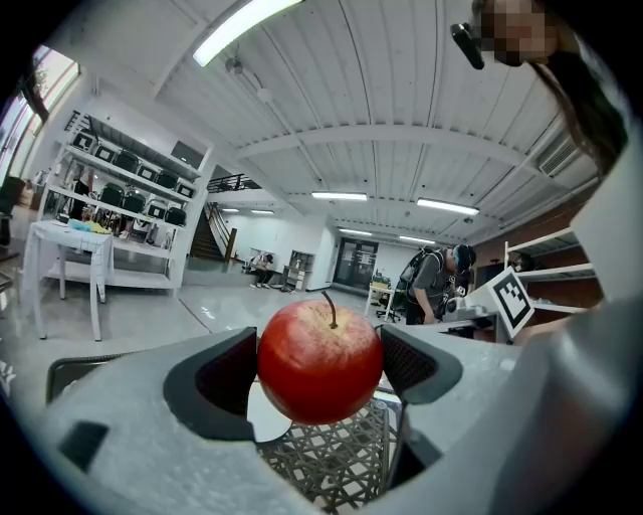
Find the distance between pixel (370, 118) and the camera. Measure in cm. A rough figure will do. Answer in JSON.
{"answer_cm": 158}
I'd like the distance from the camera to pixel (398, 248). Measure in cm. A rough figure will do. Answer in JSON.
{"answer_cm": 515}
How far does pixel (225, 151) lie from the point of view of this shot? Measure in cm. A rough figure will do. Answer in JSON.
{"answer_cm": 244}
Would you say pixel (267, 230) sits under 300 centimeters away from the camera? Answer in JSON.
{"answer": false}
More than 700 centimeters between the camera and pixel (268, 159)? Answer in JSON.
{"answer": false}
